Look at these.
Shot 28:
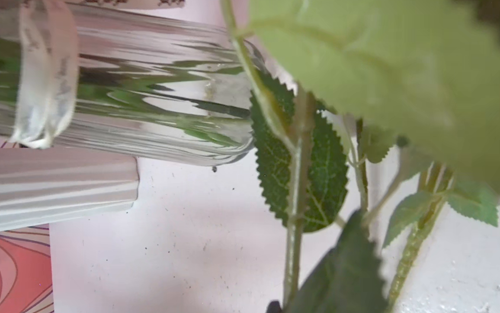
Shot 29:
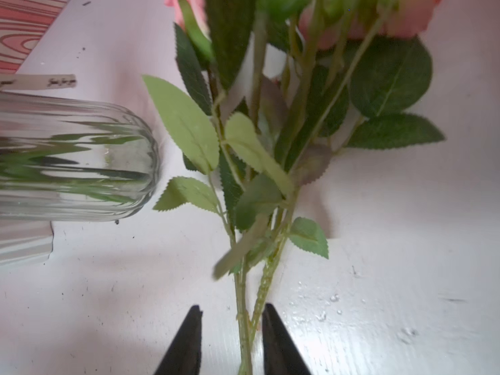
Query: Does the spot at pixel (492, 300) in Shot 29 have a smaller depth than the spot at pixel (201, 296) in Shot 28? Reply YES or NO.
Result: YES.
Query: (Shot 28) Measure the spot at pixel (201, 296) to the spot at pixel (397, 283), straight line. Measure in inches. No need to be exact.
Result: Around 8 inches.
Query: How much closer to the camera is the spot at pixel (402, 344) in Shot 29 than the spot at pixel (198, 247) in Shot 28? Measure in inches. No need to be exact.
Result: 7 inches.
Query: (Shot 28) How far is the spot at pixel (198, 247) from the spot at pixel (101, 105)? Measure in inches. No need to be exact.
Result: Around 8 inches.
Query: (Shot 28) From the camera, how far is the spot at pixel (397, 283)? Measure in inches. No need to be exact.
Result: Around 6 inches.
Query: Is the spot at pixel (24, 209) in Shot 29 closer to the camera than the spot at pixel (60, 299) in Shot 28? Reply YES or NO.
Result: YES.
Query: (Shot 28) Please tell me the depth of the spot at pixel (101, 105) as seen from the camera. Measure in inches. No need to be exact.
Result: Around 7 inches.
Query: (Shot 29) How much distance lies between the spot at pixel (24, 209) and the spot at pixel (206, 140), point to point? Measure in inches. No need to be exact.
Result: Around 5 inches.
